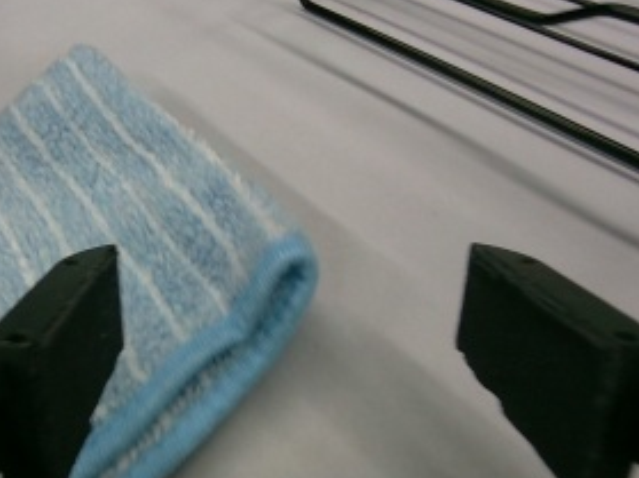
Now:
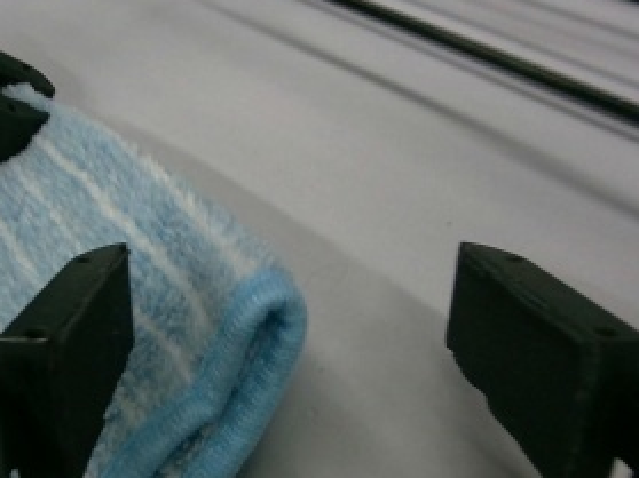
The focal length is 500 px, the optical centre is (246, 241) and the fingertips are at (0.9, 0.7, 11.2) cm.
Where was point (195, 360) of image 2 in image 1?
[231, 299]
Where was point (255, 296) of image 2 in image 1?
[281, 252]
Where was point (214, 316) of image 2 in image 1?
[249, 267]
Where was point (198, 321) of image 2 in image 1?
[235, 271]
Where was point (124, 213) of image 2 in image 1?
[182, 184]
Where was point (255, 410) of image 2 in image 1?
[273, 340]
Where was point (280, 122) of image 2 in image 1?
[307, 127]
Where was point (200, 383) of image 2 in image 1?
[234, 315]
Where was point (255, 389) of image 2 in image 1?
[274, 324]
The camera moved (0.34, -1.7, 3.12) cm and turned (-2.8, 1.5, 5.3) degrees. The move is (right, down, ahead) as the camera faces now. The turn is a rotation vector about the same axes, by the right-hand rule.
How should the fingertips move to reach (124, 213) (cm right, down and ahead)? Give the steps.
In image 1: (182, 184)
Lens distortion: small
Without the rotation = (182, 184) rotated by (2.8, -1.5, -5.3) degrees = (162, 166)
Parallax in y = 166 - 213 = -47 px
Pixels from centre = 166 - 241 = -75 px
Depth = (focal length · move down - pixels from centre · move ahead) / parallax = (500 · (-1.7) - (-75) · 3.12) / (-47) = (-850 - (-234)) / (-47) = -616 / (-47) = 13.1 cm
Right of the camera = (x - centre x) · depth / focal length = (124 - 246) · 13.1 / 500 = -3.2 cm
Down from the camera = (y - centre y) · depth / focal length = (213 - 241) · 13.1 / 500 = -0.7 cm
Offset = (right, down, depth) - fingertips = (-3.2, -0.7, 13.1) - (0.9, 0.7, 11.2) = (-4.1, -1.4, 1.9) cm
Between the fingers? no
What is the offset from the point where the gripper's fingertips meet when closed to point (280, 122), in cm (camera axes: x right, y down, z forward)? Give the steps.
In image 1: (307, 127)
Lens distortion: small
Without the rotation = (307, 127) rotated by (2.8, -1.5, -5.3) degrees = (282, 97)
Parallax in y = 97 - 122 = -25 px
Pixels from centre = 97 - 241 = -144 px
Depth = (focal length · move down - pixels from centre · move ahead) / parallax = (500 · (-1.7) - (-144) · 3.12) / (-25) = (-850 - (-449.28)) / (-25) = -400.72 / (-25) = 16.0 cm
Right of the camera = (x - centre x) · depth / focal length = (280 - 246) · 16.0 / 500 = 1.1 cm
Down from the camera = (y - centre y) · depth / focal length = (122 - 241) · 16.0 / 500 = -3.8 cm
Offset = (right, down, depth) - fingertips = (1.1, -3.8, 16.0) - (0.9, 0.7, 11.2) = (0.2, -4.5, 4.8) cm
Between the fingers? no
